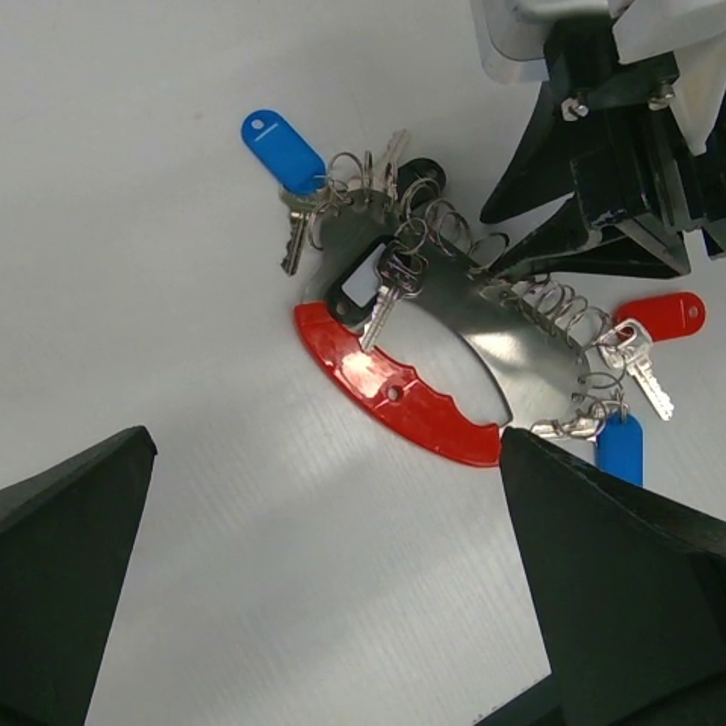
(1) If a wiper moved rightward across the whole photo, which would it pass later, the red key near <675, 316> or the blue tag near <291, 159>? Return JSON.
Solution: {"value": "the red key"}
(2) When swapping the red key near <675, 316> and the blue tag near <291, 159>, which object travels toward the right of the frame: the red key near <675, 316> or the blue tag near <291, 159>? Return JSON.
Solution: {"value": "the blue tag"}
